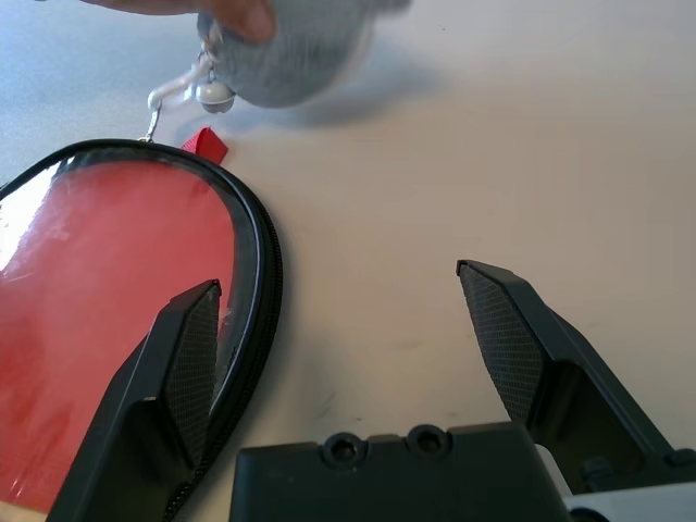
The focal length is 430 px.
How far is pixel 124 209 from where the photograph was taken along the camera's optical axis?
204 millimetres

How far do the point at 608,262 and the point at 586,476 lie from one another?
14.3cm

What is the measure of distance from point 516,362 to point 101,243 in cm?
18.2

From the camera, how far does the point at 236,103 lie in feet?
0.818

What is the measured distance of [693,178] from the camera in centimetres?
20.1

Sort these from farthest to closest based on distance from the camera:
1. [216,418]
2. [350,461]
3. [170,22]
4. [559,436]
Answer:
[170,22] > [216,418] > [559,436] > [350,461]

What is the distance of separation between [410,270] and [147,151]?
0.146m

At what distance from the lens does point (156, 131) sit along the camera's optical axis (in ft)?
0.806

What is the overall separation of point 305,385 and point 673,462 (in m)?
0.126

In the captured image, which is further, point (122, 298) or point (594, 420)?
point (122, 298)

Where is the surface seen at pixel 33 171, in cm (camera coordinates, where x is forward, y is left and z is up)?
(22.1, 16.0, 4.7)

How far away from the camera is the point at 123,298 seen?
0.593 ft

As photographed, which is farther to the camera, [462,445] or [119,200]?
[119,200]

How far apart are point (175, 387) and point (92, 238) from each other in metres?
0.143

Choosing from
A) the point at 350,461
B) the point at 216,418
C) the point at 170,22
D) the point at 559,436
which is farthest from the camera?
the point at 170,22

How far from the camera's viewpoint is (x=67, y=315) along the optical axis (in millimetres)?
179

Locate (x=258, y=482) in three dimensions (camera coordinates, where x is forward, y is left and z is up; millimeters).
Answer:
(60, 12, -31)

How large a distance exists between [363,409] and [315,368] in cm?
2.5

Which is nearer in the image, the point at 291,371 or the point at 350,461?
the point at 350,461

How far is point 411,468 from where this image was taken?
60 mm

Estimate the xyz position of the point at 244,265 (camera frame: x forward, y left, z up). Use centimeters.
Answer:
(18.4, 4.2, -0.2)

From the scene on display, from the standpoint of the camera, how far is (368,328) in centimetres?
17.8

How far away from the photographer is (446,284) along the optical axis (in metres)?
0.184
